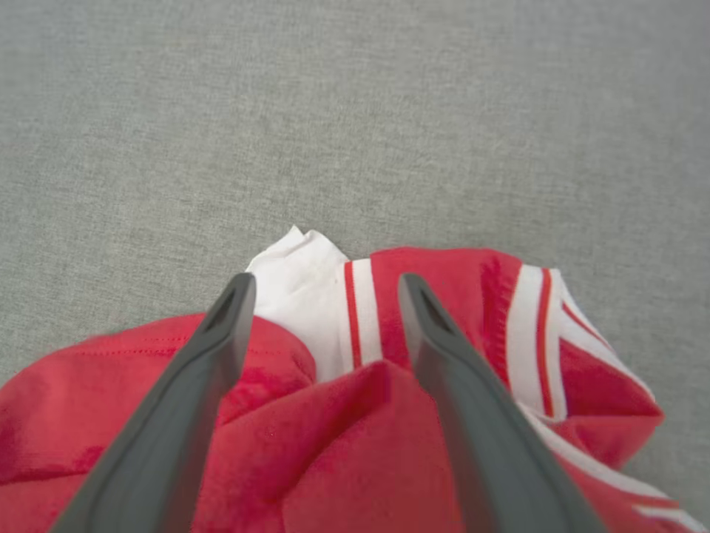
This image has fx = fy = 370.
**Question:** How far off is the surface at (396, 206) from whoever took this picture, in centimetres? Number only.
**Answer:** 17.1

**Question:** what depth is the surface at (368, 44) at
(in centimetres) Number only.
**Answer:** 19.0

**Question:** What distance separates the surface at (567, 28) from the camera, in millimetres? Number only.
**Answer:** 197

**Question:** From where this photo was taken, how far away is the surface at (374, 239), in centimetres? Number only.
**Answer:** 16.7

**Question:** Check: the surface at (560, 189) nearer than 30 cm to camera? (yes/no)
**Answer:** Yes.

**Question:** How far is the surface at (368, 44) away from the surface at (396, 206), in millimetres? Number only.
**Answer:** 93

